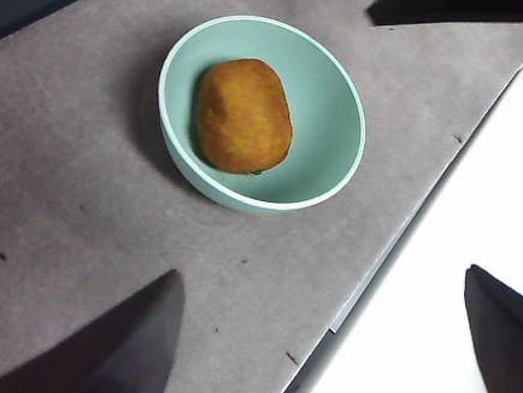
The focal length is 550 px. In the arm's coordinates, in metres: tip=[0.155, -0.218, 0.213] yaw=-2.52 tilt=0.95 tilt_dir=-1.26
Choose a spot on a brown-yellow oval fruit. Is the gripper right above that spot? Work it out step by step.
Brown-yellow oval fruit: pixel (242, 113)
Spot straight below the gripper: (179, 391)
Error right in the image ≈ 0.008 m
Error up in the image ≈ 0.136 m
Image right, in the arm's axes = (cos(yaw), sin(yaw)) = (cos(-2.52), sin(-2.52)) = (-0.813, -0.582)
Image up, in the arm's axes = (-sin(yaw), cos(yaw)) = (0.582, -0.813)
Move = error right · image right + error up · image up = 0.008 · (-0.813, -0.582) + 0.136 · (0.582, -0.813) = (0.073, -0.115) m
New position = tip + move = (0.155, -0.218) + (0.073, -0.115) = (0.228, -0.333) m
Distance to move = √(0.073² + (-0.115)²) = 0.136 m
Lined up (within 0.02 m)? 0.136 ≥ 0.02, so no
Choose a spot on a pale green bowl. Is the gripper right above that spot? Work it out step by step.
Pale green bowl: pixel (321, 163)
Spot straight below the gripper: (179, 391)
Error right in the image ≈ 0.064 m
Error up in the image ≈ 0.127 m
Image right, in the arm's axes = (cos(yaw), sin(yaw)) = (cos(-2.52), sin(-2.52)) = (-0.813, -0.582)
Image up, in the arm's axes = (-sin(yaw), cos(yaw)) = (0.582, -0.813)
Move = error right · image right + error up · image up = 0.064 · (-0.813, -0.582) + 0.127 · (0.582, -0.813) = (0.022, -0.140) m
New position = tip + move = (0.155, -0.218) + (0.022, -0.140) = (0.177, -0.358) m
Distance to move = √(0.022² + (-0.140)²) = 0.142 m
Lined up (within 0.02 m)? 0.142 ≥ 0.02, so no
